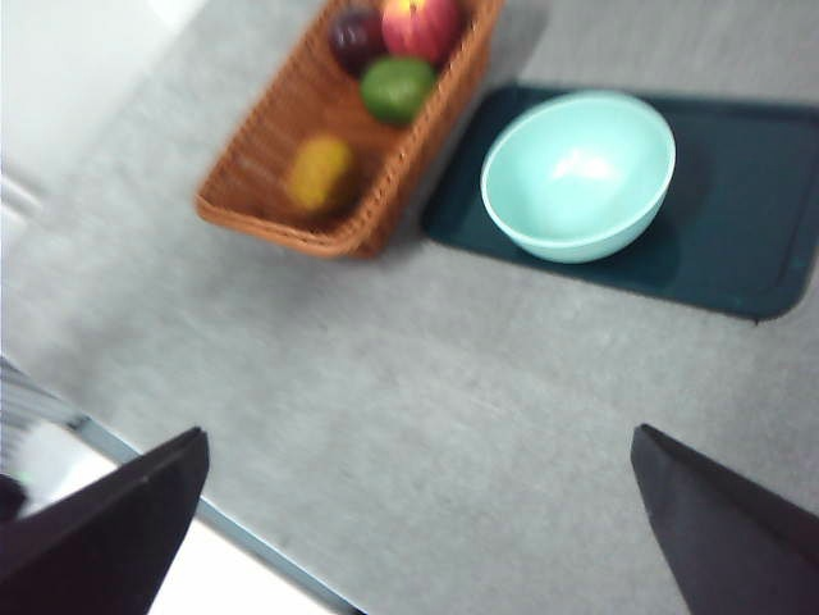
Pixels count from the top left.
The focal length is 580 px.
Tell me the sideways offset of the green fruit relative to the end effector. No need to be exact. It's 2 cm left.
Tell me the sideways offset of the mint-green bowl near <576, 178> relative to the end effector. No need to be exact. It's 11 cm right.
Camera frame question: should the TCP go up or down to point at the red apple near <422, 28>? Looks like up.
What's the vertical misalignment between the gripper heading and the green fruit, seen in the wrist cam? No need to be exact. Around 7 cm up, I think.
